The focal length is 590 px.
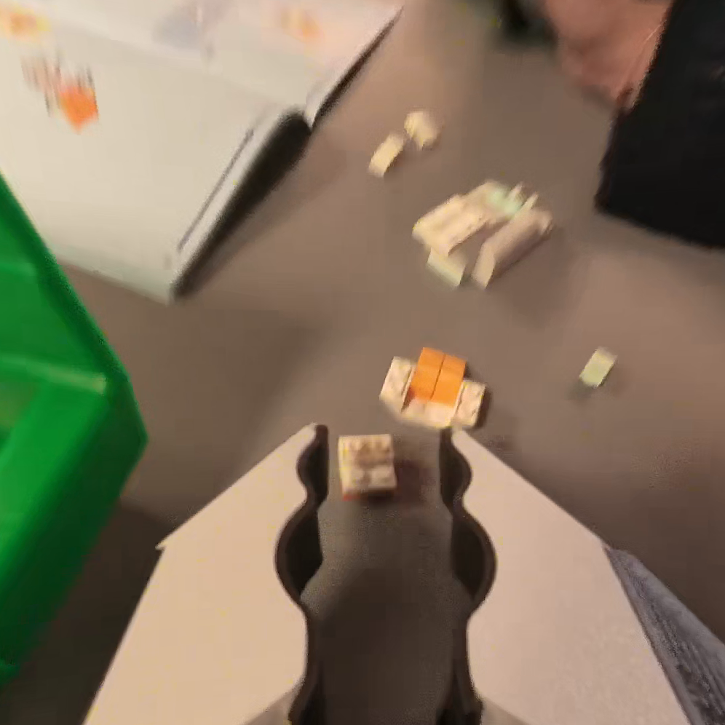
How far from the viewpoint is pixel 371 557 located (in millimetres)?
164

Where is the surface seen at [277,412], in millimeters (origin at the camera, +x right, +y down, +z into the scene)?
(-27, 19, 195)

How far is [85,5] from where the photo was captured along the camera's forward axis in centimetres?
32.6

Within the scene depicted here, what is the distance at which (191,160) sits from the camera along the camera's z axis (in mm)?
252

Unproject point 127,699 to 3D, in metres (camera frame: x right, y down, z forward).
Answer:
(-0.028, 0.041, 0.065)

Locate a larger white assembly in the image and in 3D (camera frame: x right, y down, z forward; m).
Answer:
(484,232), at (0.047, -0.044, 0.236)

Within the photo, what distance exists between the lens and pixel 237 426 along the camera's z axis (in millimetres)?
190

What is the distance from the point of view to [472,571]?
99 millimetres

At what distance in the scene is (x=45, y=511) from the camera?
0.114 metres

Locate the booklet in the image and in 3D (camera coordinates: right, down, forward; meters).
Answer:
(117, 96), at (-0.095, -0.097, 0.266)

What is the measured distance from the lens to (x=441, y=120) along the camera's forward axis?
31.6 centimetres

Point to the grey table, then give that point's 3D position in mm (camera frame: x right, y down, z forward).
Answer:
(677, 474), at (109, 40, 193)

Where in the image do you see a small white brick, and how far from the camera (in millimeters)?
(365, 466), 178 millimeters

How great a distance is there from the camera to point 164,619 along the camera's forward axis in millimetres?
77

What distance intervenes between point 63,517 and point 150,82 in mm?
208
